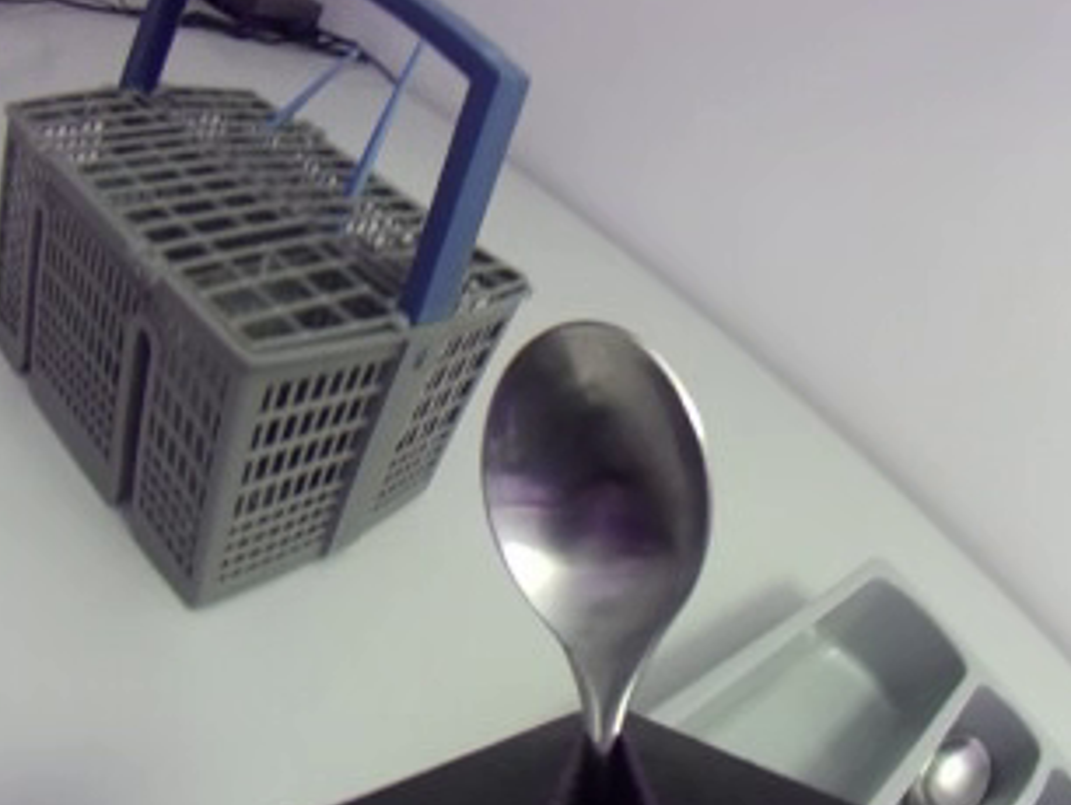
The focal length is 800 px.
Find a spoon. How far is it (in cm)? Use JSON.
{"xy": [593, 460], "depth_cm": 9.8}
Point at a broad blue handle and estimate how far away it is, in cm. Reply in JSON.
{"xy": [491, 71], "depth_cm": 20.8}
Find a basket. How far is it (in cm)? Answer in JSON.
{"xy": [250, 316], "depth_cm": 21.3}
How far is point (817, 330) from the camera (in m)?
0.716
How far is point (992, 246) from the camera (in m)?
0.599
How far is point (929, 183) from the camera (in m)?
0.614
